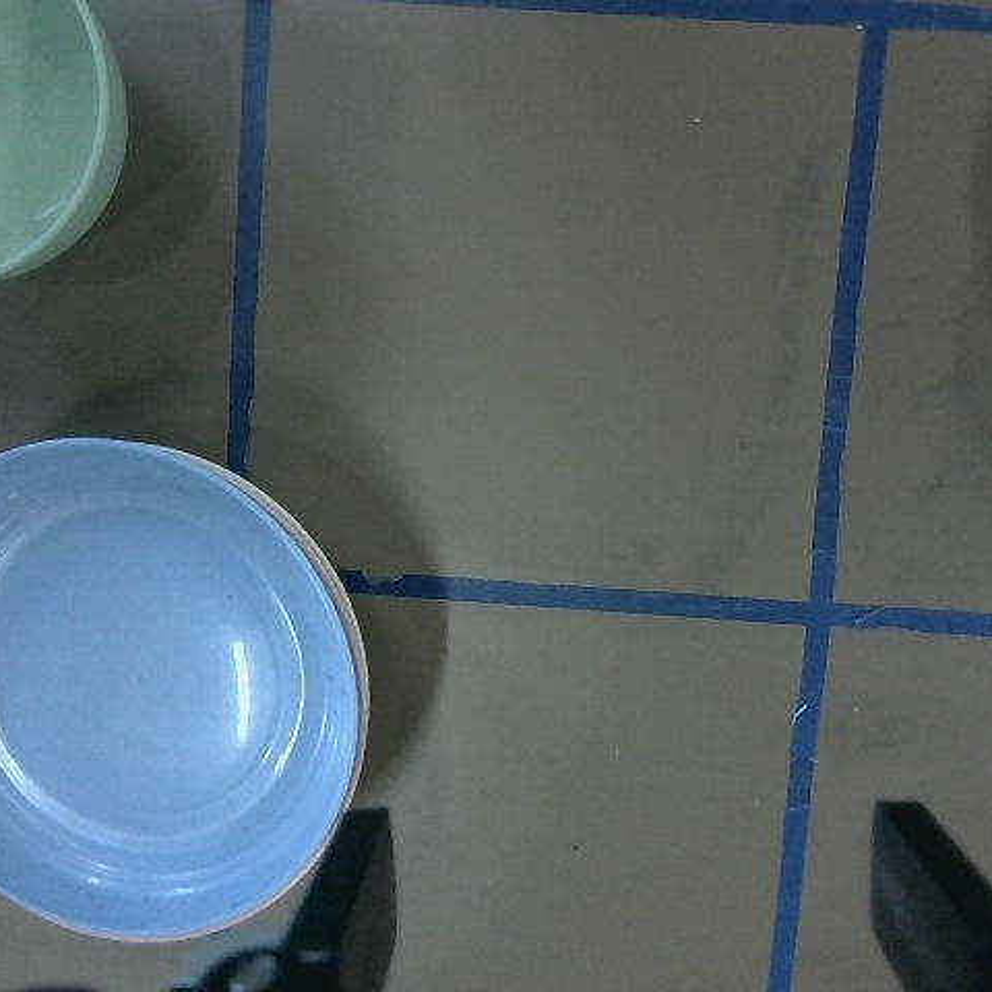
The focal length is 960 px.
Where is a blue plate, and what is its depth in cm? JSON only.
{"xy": [129, 666], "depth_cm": 40.2}
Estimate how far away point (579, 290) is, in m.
0.387
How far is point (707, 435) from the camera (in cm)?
39.1
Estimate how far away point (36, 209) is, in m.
0.381
